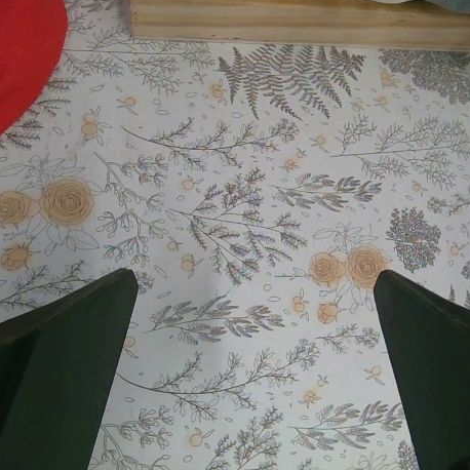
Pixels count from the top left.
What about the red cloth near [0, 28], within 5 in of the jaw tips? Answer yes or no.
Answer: no
